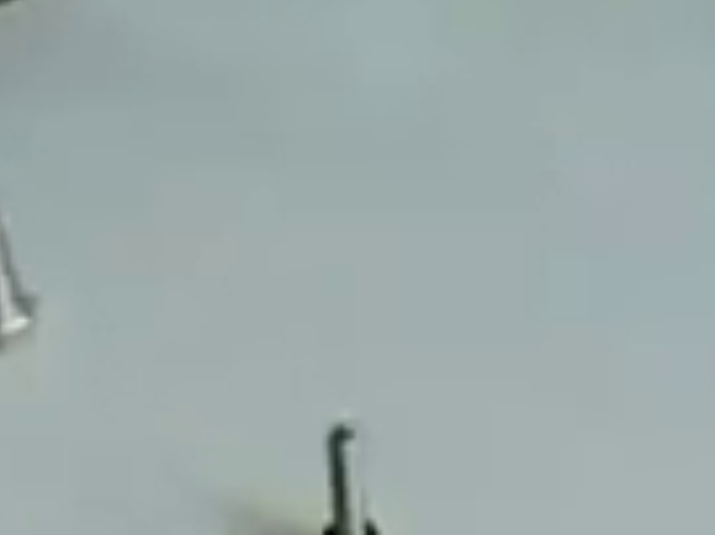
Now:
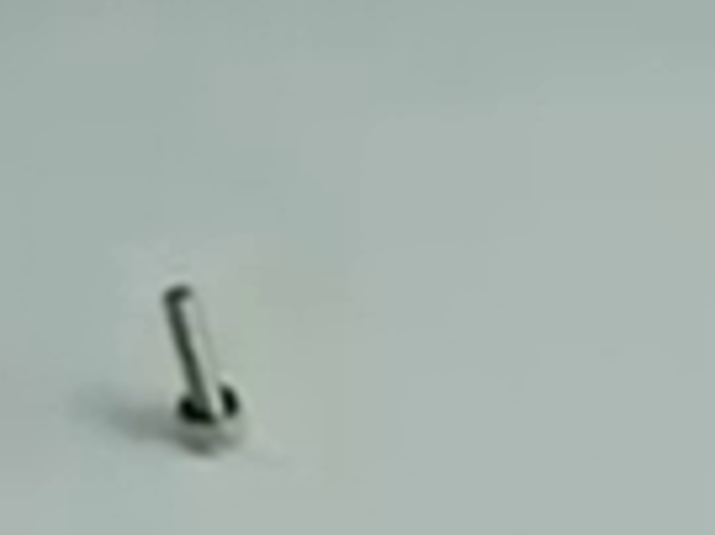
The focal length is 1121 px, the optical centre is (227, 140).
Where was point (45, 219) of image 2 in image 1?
[198, 335]
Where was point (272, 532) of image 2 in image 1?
out of view
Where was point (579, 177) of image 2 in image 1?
[709, 358]
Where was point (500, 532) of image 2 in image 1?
out of view
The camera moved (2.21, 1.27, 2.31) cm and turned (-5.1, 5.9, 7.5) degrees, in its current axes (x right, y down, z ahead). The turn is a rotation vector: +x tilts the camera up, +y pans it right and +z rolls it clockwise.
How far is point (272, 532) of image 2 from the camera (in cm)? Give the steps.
In image 1: out of view, so can't triangulate
Depth ≈ 30.9 cm
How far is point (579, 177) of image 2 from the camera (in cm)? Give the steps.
In image 1: (709, 358)
Lens distortion: too large to triangulate
Depth ≈ 41.8 cm
